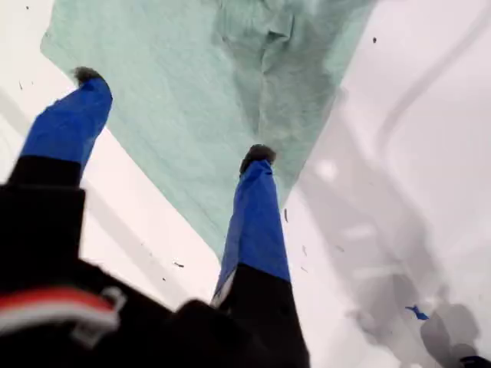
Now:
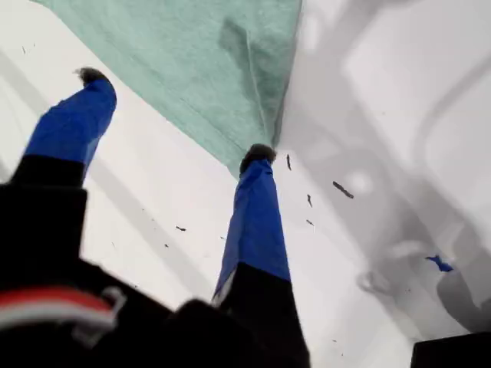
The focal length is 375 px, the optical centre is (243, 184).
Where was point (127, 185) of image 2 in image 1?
[126, 221]
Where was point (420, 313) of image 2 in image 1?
[403, 351]
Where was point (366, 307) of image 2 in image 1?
[354, 344]
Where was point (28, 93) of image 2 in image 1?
[24, 126]
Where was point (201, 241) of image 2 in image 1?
[199, 277]
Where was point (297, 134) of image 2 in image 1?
[295, 190]
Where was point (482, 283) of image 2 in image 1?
[458, 328]
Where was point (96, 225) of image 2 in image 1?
[91, 255]
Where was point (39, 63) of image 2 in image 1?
[37, 100]
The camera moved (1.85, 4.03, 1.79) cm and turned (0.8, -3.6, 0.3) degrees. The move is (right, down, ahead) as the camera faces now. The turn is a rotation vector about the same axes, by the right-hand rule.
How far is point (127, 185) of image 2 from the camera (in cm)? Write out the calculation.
In image 1: (126, 221)
Lens distortion: small
Without the rotation = (126, 221) rotated by (-0.8, 3.6, -0.3) degrees = (151, 226)
Parallax in y = 226 - 185 = 41 px
Pixels from centre = 226 - 184 = 42 px
Depth = (focal length × move down - pixels from centre × move ahead) / parallax = (375 × 4.03 - 42 × 1.79) / 41 = (1511.25 - 75.18) / 41 = 1436.07 / 41 = 35.0 cm
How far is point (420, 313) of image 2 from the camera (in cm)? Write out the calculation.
In image 1: (403, 351)
Lens distortion: small
Without the rotation = (403, 351) rotated by (-0.8, 3.6, -0.3) degrees = (434, 361)
Parallax in y = 361 - 313 = 48 px
Pixels from centre = 361 - 184 = 177 px
Depth = (focal length × move down - pixels from centre × move ahead) / parallax = (375 × 4.03 - 177 × 1.79) / 48 = (1511.25 - 316.83) / 48 = 1194.42 / 48 = 24.9 cm
